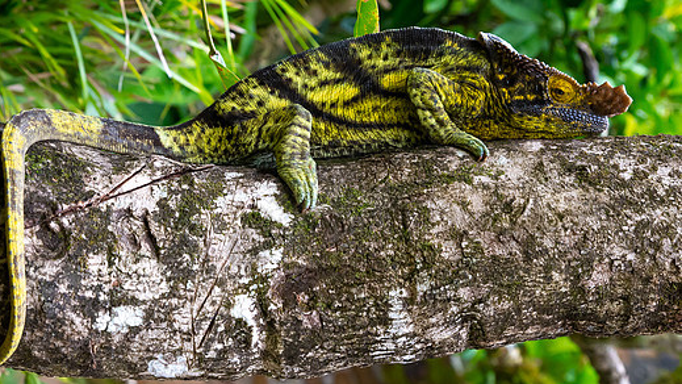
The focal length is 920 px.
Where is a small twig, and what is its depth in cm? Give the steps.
Position in the image: (121, 193)
Endpoints: (26, 226), (213, 165)
Span in pixels = √((213 - 26)² + (226 - 165)²) = 197 px
True span ≈ 11.8 cm
Depth = focal length × true span / span in pixels = 920 × 11.8 / 197 = 55.1 cm
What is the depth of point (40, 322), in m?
0.53
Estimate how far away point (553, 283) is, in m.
0.58
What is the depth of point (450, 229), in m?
0.58
